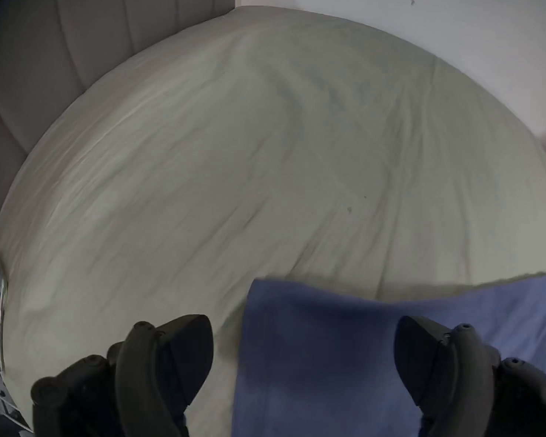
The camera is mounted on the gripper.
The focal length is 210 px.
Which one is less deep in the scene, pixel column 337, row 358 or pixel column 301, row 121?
pixel column 337, row 358
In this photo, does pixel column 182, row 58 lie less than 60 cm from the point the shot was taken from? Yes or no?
yes
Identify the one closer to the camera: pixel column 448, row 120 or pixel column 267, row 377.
pixel column 267, row 377
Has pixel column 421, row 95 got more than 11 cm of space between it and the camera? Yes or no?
yes
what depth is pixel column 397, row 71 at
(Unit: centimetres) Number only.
27.4
